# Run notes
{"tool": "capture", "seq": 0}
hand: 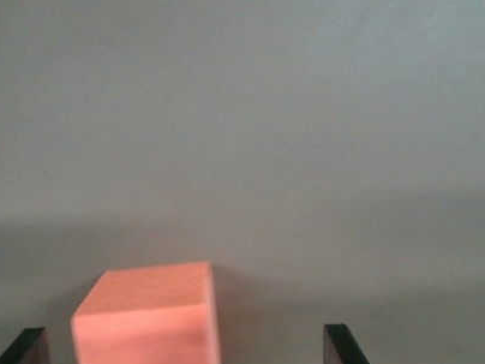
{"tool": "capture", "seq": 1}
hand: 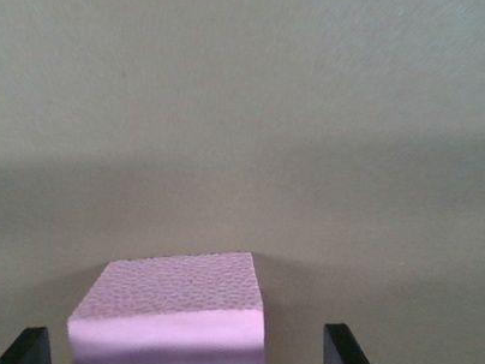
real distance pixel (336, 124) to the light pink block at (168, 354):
11.1 cm
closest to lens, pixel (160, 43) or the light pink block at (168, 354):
the light pink block at (168, 354)
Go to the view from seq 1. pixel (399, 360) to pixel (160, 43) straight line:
17.1 cm
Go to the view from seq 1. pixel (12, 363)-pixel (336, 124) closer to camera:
pixel (12, 363)
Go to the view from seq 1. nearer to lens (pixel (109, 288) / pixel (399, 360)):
pixel (109, 288)
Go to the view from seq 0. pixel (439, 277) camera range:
26.9 cm
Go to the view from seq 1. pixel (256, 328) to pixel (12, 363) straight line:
6.7 cm
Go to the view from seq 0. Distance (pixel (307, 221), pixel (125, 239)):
10.2 cm
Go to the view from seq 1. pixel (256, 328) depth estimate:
13.5 cm
